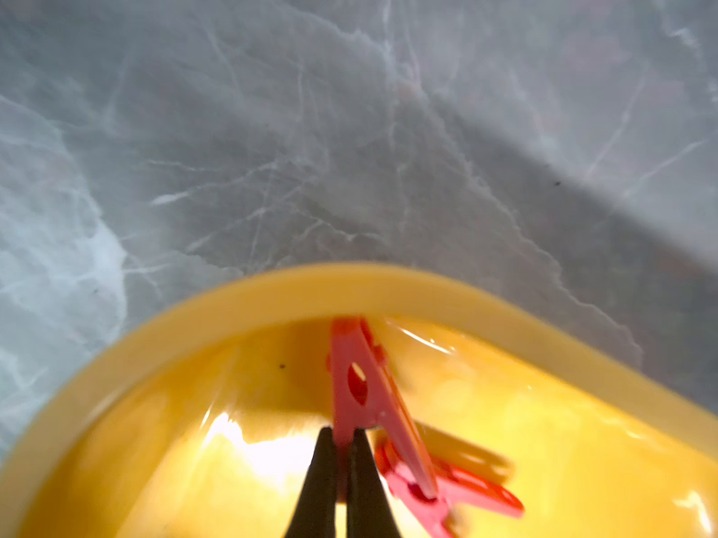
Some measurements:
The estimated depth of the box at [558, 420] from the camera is 0.12 m.
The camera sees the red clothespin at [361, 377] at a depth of 0.09 m.
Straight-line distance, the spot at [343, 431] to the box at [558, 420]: 0.09 m.
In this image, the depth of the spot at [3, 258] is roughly 0.09 m.
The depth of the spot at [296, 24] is 0.09 m.
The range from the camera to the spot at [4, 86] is 0.08 m.
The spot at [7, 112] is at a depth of 0.08 m.
